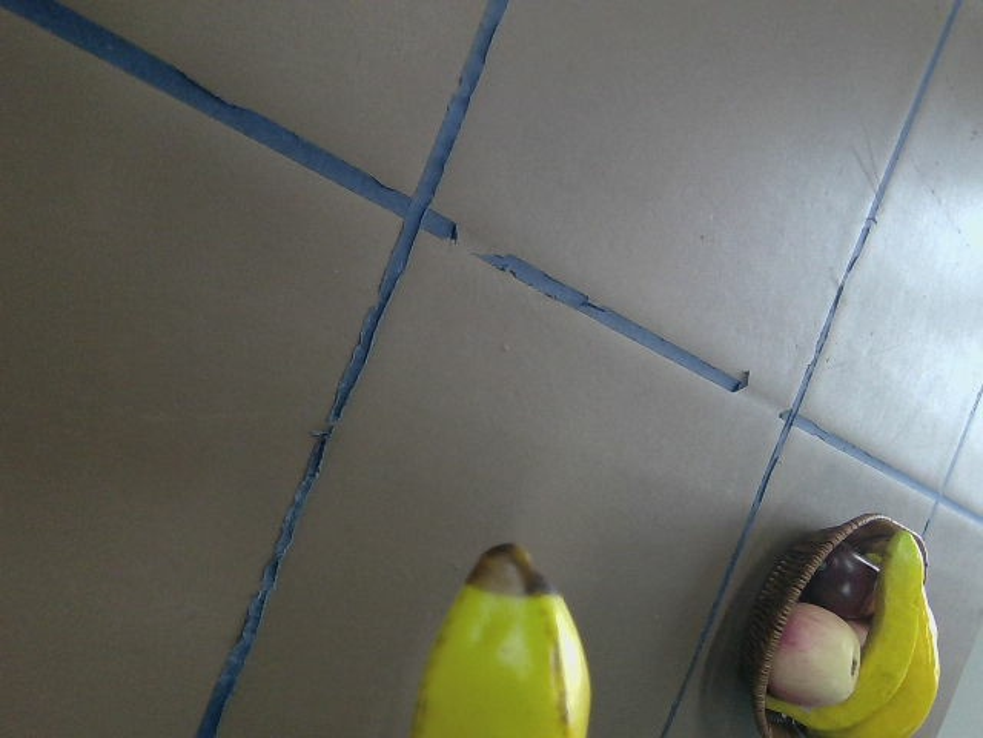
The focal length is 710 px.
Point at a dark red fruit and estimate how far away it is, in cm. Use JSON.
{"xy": [840, 585], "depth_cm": 59.5}
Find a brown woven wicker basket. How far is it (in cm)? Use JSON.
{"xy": [868, 531], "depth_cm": 62.8}
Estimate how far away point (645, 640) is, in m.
0.529
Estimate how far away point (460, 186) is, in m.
0.340
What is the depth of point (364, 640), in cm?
36.9
